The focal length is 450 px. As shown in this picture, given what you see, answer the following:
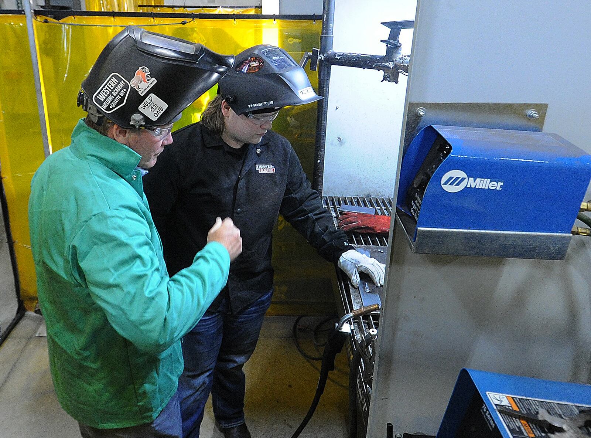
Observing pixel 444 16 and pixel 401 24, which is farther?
pixel 401 24

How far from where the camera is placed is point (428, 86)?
0.67m

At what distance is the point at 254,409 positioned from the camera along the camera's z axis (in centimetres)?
209

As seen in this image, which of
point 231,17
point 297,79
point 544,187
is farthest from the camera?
point 231,17

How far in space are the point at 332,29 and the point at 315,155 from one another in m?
0.58

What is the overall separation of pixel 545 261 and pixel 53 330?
1064 millimetres

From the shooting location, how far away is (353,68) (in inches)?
86.4

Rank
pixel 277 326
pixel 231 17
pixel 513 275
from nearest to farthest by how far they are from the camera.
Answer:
1. pixel 513 275
2. pixel 231 17
3. pixel 277 326

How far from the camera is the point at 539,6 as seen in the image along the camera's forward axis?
0.62 m

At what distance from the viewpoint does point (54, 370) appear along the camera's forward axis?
1160 mm

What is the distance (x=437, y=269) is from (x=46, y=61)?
2158 mm

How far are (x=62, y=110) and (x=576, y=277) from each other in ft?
7.56

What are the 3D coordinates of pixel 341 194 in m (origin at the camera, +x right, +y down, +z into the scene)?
(0.25, -0.13, 2.45)

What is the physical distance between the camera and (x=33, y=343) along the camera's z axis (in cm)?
245

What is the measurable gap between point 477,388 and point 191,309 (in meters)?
0.56

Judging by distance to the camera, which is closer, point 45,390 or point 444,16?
point 444,16

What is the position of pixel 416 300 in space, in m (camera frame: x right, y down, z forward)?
(0.21, 0.14, 0.79)

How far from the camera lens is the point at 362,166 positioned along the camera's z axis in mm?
2381

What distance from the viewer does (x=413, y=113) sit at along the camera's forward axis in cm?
68

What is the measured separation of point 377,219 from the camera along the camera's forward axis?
6.86ft

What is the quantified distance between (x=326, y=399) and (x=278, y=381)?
26 centimetres

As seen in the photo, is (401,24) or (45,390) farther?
(45,390)

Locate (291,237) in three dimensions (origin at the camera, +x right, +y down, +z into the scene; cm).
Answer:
(-2, 10, 252)
